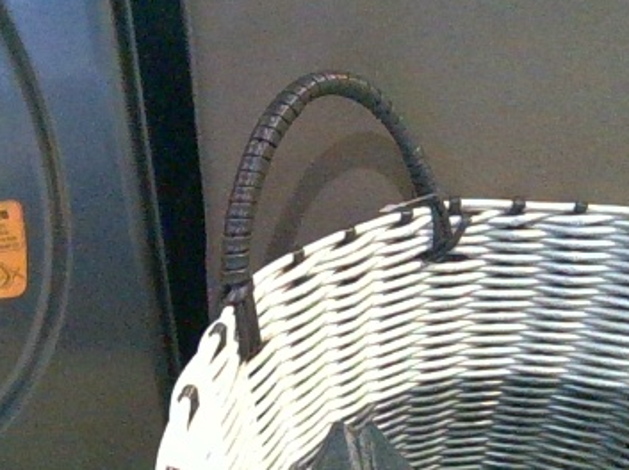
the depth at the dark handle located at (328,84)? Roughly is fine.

34 cm.

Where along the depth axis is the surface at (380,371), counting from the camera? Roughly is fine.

42 cm.

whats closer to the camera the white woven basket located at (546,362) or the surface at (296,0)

The surface at (296,0).

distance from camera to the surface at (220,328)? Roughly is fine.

29 cm.

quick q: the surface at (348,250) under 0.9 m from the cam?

Yes.

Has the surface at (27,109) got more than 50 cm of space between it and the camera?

No.

